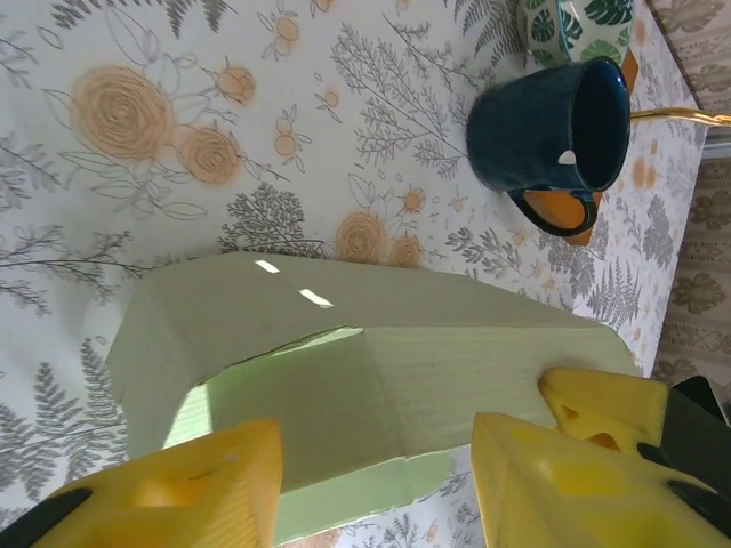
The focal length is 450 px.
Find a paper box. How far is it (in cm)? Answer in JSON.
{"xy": [374, 362], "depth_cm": 12.3}
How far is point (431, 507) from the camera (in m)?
0.368
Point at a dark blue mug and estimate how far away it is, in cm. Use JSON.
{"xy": [549, 130], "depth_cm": 28.4}
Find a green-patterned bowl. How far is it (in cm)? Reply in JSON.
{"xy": [562, 33], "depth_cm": 31.4}
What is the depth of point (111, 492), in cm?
6.3
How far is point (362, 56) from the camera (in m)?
0.272
